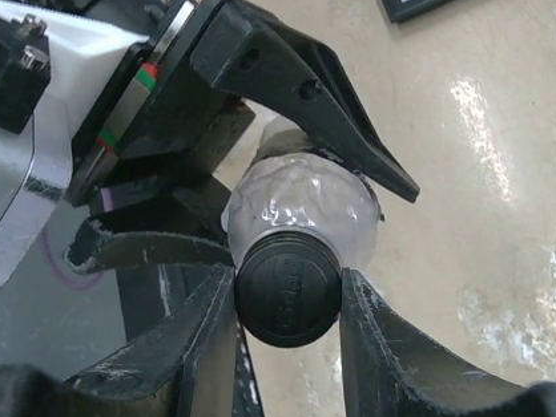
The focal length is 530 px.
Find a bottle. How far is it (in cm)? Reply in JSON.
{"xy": [301, 217], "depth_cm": 16.2}
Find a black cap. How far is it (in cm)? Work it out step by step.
Location: (289, 276)
Opposite edges: (288, 231), (288, 347)
Size in the image = 347 − 231 = 116 px
Physical size ≈ 3.1 cm
Depth = focal length × physical size ÷ size in the image = 530 × 3.1 ÷ 116 = 14.2 cm
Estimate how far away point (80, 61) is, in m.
0.137
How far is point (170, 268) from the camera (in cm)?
47.6
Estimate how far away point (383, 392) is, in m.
0.067
